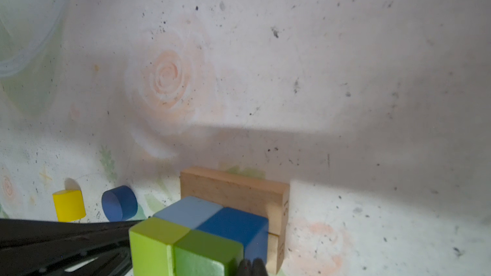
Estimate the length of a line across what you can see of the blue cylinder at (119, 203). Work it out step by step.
Physical span ~ 3.0 cm
Opposite edges: (103, 210), (136, 198)
Span in pixels = sqrt((136 - 103)**2 + (210 - 198)**2) = 35 px
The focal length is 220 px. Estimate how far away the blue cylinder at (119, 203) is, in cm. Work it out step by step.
Distance from the camera = focal length * physical span / span in pixels = 220 * 3.0 / 35 = 18.9 cm
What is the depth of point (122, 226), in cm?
12.5
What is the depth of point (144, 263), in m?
0.109
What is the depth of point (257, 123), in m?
0.136
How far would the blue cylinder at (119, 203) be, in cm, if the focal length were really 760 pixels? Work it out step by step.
Distance from the camera = focal length * physical span / span in pixels = 760 * 3.0 / 35 = 65.1 cm
